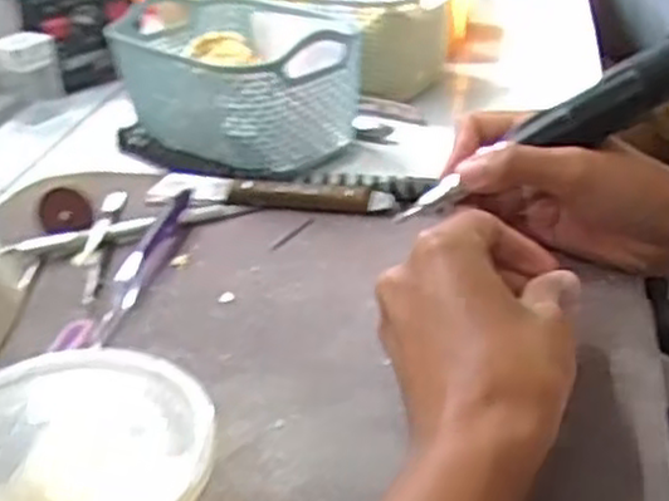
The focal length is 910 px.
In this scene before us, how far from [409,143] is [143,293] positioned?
0.252 m

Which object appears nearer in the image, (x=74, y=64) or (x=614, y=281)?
(x=614, y=281)

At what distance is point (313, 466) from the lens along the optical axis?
0.352 m

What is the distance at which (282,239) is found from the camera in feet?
1.690

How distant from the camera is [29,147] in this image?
69.4cm

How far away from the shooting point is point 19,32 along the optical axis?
71.1cm

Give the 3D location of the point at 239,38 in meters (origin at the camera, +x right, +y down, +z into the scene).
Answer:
(-0.069, -0.155, 0.672)

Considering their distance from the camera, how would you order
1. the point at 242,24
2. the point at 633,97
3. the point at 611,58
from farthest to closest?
the point at 611,58 → the point at 242,24 → the point at 633,97

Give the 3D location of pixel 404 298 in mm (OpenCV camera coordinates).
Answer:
(27, 18, 350)

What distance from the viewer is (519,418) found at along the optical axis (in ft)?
0.968

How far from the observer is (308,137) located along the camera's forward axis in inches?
23.11

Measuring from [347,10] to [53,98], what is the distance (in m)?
0.253

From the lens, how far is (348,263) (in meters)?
0.488

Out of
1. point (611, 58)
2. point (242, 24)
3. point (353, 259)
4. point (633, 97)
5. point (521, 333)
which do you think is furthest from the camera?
point (611, 58)

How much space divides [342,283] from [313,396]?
9.3cm

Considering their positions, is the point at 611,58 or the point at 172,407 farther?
the point at 611,58

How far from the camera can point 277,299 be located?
46.0cm

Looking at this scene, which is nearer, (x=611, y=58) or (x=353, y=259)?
(x=353, y=259)

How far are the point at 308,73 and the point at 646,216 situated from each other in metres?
0.245

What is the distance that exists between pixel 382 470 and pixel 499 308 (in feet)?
0.251

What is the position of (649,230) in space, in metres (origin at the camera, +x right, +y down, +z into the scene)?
(0.155, -0.010, 0.444)

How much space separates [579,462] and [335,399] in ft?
0.348

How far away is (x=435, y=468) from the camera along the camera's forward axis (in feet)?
0.890
